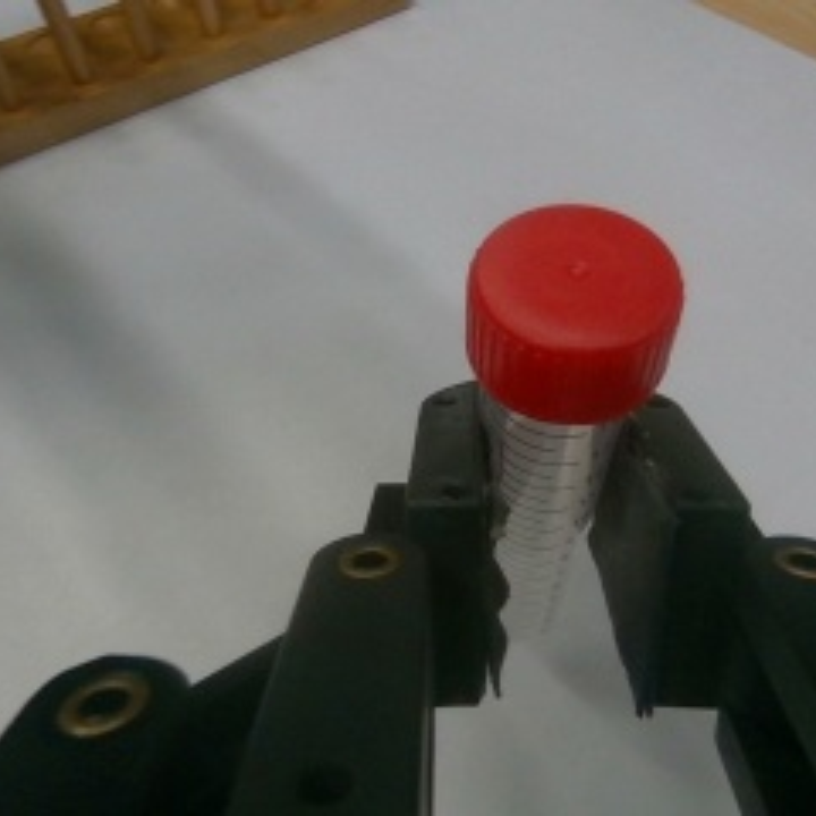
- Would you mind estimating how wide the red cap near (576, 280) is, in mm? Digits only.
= 17
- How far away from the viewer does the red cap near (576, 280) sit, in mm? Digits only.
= 63
